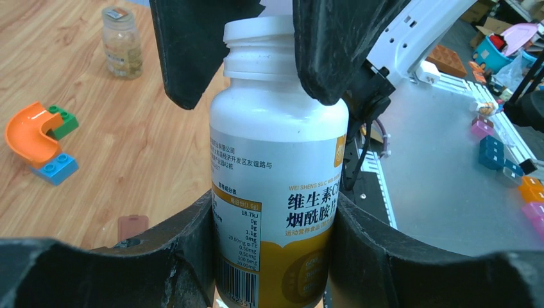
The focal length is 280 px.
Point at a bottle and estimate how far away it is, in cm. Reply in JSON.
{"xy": [278, 133], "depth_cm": 8.5}
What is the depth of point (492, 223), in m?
0.487
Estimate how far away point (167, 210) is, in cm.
33.7
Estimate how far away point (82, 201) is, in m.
0.315
